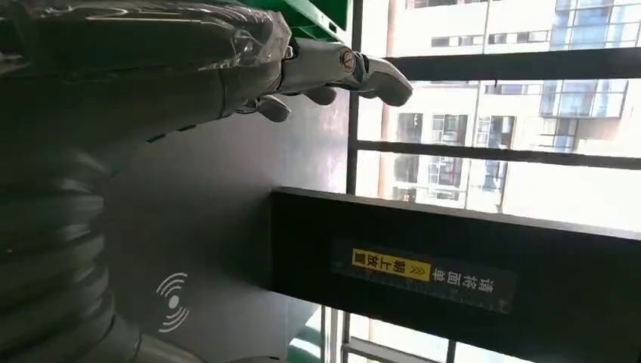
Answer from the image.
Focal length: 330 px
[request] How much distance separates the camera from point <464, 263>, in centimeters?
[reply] 35.7 cm.
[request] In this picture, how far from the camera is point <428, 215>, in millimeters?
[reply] 370 mm.
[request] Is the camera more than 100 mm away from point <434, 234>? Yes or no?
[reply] Yes.
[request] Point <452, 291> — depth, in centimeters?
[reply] 36.4 cm.
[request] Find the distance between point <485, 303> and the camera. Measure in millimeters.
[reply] 350 mm.
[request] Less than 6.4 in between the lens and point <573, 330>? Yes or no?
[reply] No.
